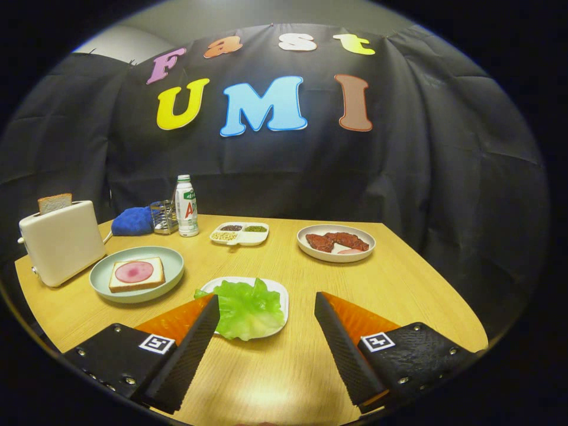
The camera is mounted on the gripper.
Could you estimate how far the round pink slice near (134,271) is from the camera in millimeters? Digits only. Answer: 262
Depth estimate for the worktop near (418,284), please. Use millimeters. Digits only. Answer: 297
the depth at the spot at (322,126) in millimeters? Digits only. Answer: 666
